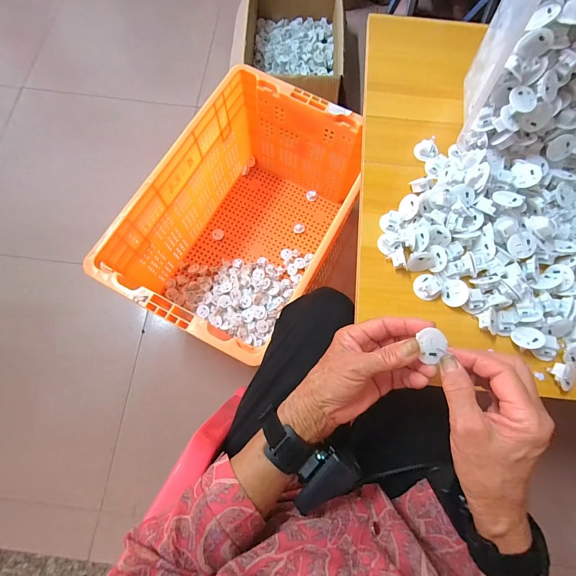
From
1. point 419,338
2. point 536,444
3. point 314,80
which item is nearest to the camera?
point 536,444

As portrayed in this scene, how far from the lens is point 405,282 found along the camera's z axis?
0.410m

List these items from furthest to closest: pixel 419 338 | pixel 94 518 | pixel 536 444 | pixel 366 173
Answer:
pixel 94 518, pixel 366 173, pixel 419 338, pixel 536 444

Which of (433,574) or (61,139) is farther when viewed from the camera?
(61,139)

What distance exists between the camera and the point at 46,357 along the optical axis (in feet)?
3.056

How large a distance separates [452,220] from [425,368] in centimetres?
21.2

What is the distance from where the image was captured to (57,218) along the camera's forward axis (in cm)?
106.4

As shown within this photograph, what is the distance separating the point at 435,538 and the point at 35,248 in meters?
1.268

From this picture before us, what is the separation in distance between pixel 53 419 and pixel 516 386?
1065 mm

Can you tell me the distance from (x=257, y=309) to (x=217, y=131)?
45.0 cm

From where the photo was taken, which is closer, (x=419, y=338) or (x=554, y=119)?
(x=419, y=338)

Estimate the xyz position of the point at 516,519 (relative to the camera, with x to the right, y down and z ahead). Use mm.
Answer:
(175, 177, 246)

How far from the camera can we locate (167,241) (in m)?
0.824

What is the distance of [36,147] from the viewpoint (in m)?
1.060

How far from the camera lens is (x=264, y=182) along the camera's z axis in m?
1.008

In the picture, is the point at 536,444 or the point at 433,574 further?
the point at 433,574

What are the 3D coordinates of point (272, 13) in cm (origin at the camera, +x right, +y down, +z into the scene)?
(-5.8, -100.5, 117.6)

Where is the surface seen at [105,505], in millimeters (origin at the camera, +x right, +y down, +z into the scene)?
(-440, 524, 776)

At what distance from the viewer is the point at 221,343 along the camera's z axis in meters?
0.561

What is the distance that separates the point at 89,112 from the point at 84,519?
1.191 m

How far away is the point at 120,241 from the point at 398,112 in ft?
1.832

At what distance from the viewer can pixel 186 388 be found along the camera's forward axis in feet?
2.852

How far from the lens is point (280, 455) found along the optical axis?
11.96 inches
